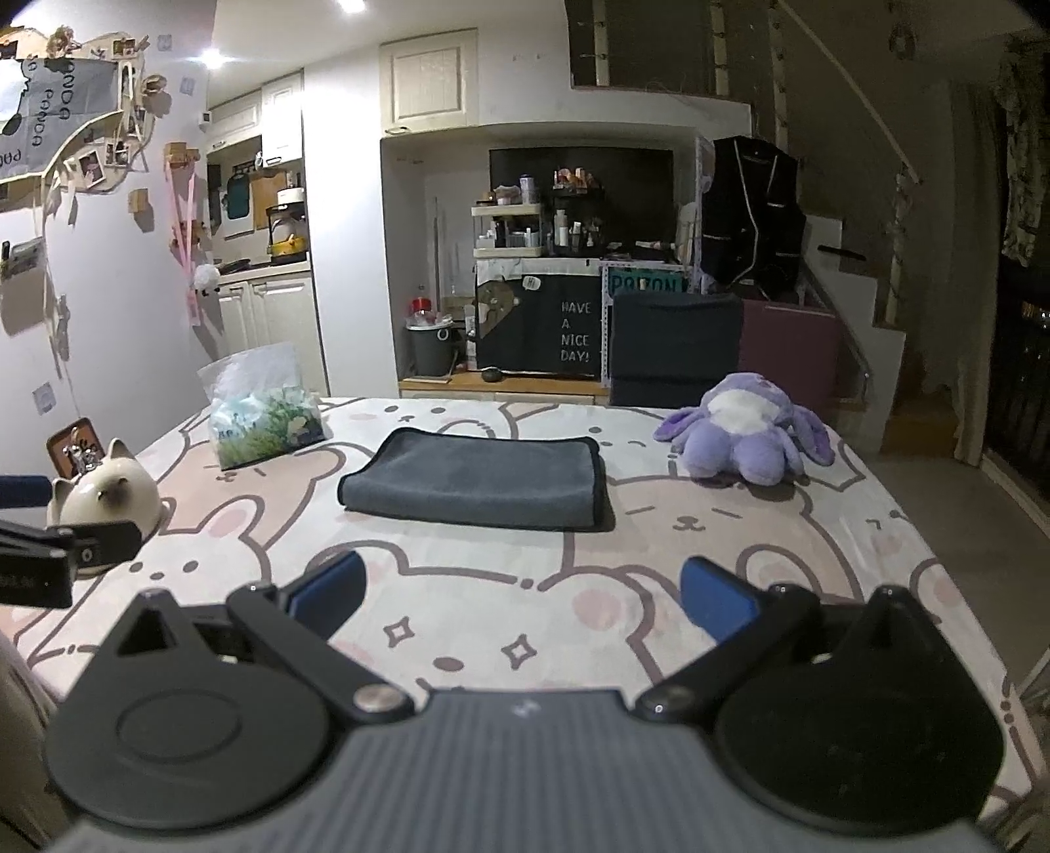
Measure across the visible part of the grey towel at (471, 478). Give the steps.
True size ≈ 29.9 cm
Edges: (356, 472), (604, 485)
Size in pixels = sqrt((604 - 356)^2 + (485 - 472)^2) = 248 px
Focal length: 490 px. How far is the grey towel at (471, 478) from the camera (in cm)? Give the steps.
Depth = focal length * true size / size in pixels = 490 * 29.9 / 248 = 59.1 cm
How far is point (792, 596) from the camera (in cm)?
8.0
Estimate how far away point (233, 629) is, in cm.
7.7
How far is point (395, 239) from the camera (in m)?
2.20
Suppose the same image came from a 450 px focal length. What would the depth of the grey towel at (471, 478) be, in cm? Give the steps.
Depth = focal length * true size / size in pixels = 450 * 29.9 / 248 = 54.3 cm
